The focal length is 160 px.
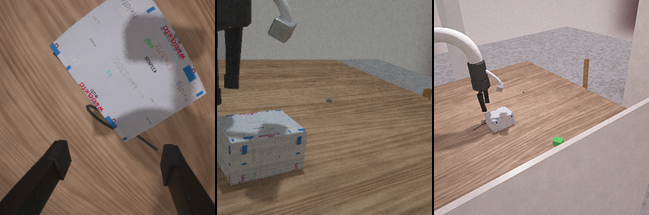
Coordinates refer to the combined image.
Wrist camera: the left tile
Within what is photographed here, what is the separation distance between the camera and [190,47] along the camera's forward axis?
16.3 cm

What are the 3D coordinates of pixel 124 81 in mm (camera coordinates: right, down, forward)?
(13, -21, 126)

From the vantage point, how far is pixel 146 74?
4.80 inches

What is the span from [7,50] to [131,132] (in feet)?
0.66

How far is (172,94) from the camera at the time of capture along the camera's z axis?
125 mm

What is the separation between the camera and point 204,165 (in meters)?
0.23

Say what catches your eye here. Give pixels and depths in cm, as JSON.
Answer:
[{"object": "box", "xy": [129, 62], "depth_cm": 12.0}]

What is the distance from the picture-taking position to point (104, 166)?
0.811 ft

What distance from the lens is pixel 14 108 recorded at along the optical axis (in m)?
0.23

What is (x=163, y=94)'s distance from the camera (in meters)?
0.13

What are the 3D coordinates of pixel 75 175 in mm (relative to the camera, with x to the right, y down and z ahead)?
(-57, 118, 264)

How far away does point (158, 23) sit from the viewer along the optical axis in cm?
10.5
